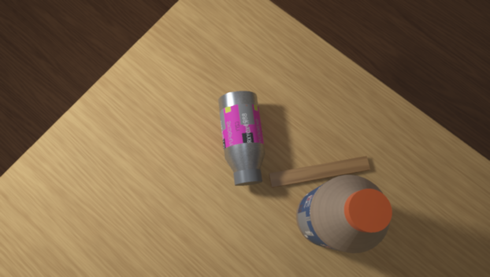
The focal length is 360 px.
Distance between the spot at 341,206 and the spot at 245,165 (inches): 5.1 in
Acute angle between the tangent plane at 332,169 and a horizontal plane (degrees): 0°
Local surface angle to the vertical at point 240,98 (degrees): 84°
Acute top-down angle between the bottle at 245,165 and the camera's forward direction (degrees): 6°
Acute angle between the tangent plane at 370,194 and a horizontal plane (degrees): 0°
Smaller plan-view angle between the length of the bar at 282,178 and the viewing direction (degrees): 81°
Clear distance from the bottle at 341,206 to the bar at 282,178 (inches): 0.4 in
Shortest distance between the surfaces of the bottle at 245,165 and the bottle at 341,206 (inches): 1.8 in
